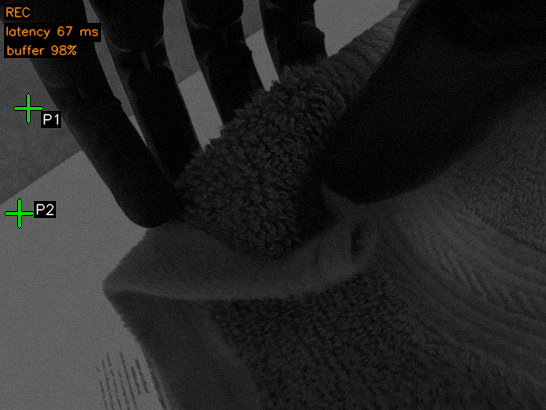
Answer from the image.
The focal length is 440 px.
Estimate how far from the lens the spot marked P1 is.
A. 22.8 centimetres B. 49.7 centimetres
B. 49.7 centimetres
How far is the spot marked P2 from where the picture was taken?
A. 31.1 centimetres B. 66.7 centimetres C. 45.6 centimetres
C. 45.6 centimetres
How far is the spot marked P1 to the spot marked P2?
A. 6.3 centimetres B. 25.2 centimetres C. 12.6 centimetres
C. 12.6 centimetres
